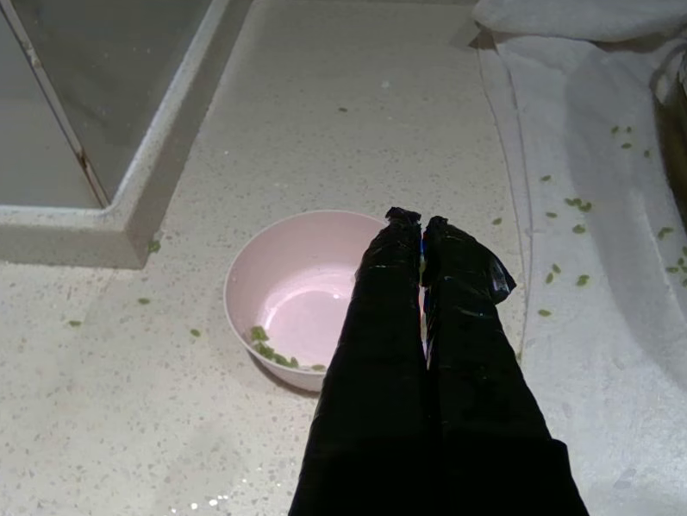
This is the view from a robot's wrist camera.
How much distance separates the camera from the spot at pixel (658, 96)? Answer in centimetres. Depth: 47.3 centimetres.
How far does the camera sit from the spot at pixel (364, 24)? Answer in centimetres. It's roughly 58.7 centimetres from the lens.
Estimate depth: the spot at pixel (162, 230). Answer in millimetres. 435 millimetres from the camera.
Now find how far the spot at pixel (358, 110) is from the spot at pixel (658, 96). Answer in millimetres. Somewhere around 260 millimetres.
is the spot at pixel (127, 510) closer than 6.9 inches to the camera no
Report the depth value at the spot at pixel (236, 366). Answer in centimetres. About 35.8 centimetres.
